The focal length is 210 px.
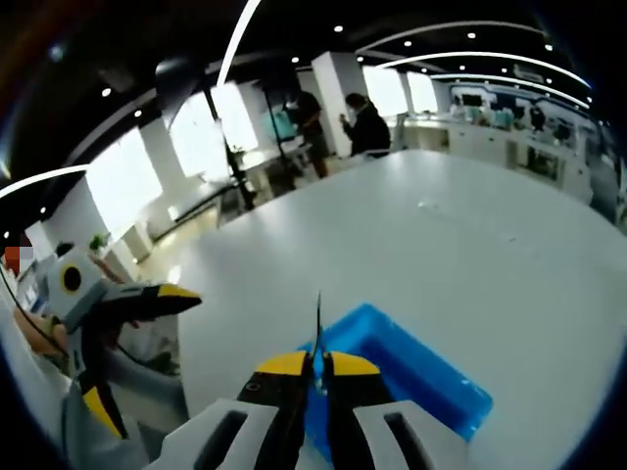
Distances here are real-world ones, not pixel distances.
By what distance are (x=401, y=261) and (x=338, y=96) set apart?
3603mm

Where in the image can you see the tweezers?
(318, 328)

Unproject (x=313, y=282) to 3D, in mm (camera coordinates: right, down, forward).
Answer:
(-3, 50, 333)

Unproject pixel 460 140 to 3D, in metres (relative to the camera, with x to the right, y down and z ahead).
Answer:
(1.663, -1.273, 1.693)

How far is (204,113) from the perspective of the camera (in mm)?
2790

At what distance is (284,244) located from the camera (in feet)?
1.492

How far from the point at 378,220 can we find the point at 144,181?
4.267 m

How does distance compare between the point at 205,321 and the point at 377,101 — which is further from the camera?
the point at 377,101

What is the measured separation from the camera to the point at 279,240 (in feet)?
1.554

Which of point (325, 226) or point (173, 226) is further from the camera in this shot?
point (173, 226)

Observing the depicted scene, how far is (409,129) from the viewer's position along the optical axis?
103.16 inches

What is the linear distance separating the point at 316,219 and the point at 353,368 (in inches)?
17.51

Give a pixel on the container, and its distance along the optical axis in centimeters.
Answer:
(411, 376), 16.8 centimeters

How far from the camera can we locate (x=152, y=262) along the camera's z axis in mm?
2510

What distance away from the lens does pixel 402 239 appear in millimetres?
362

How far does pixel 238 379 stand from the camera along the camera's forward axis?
216 millimetres

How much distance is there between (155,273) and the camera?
216.1 cm

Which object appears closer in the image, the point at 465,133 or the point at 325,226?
the point at 325,226

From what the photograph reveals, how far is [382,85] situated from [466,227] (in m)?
4.815
